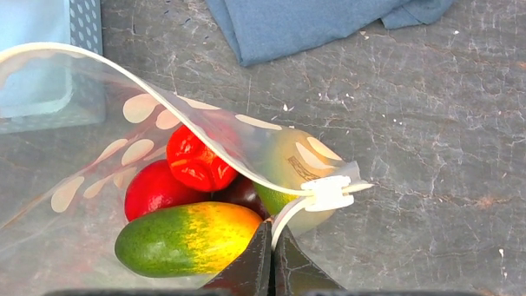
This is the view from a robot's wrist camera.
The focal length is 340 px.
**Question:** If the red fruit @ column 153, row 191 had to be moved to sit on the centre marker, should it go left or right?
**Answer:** Right.

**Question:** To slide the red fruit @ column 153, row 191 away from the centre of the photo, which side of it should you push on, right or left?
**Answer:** Right.

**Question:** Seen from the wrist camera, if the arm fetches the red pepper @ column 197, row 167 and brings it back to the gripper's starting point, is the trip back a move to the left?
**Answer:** No.

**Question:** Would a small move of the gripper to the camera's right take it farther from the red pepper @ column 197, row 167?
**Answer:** Yes.

